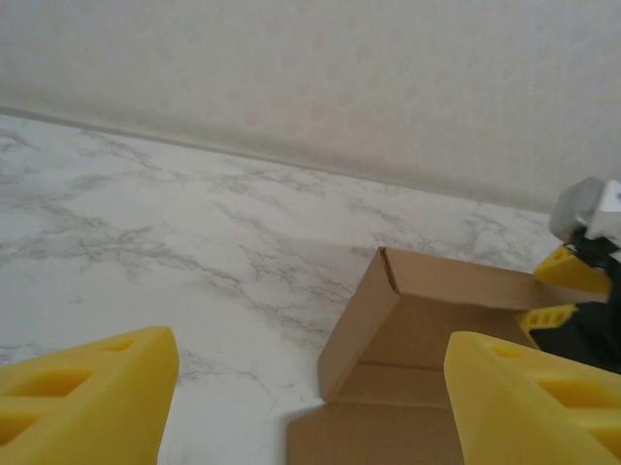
What is the up/down distance the TCP must travel in the tool frame to align with the box at (386,414)? In cm, please. Roughly is fine. Answer in JSON. Count down as positive. Answer: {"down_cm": 28}
Identify whether the box at (386,414) is left or right of the gripper in the image. Answer in JSON. Answer: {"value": "right"}
What depth does the camera see the box at (386,414) at? In cm, please. Roughly is fine. Answer in JSON. Answer: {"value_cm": 38}
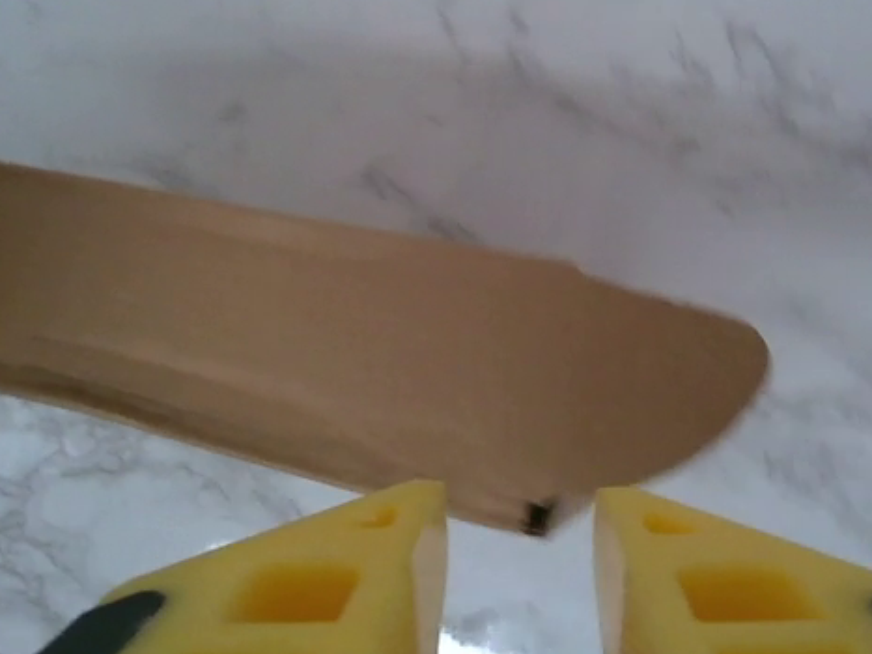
Identify whether the cardboard at (344,355) is left or right of the gripper in the image. Answer in JSON. Answer: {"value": "left"}
What depth does the camera see the cardboard at (344,355) at? In cm, please. Roughly is fine. Answer in JSON. Answer: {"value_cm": 17}
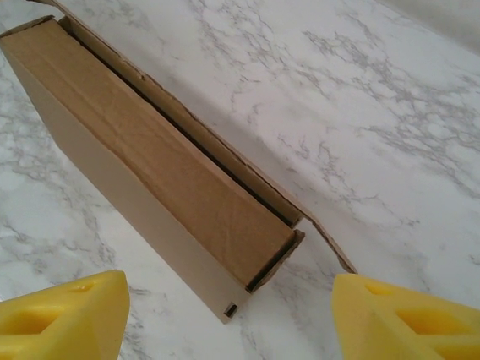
What depth does the camera see the box at (218,220) at? In cm, please. Roughly is fine. Answer in JSON. Answer: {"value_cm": 21}
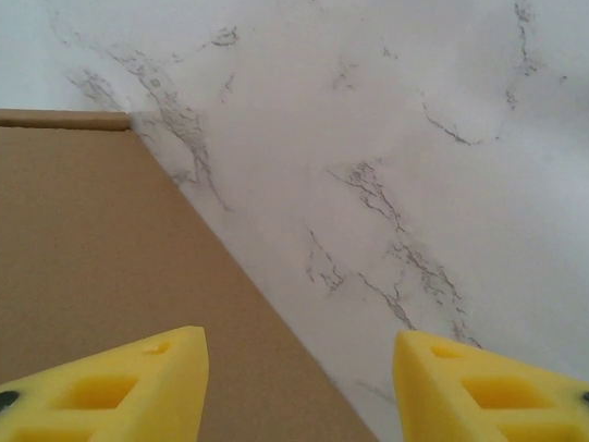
What depth does the camera see the cardboard at (84,256) at? In cm, please. Roughly is fine. Answer in JSON. Answer: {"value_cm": 14}
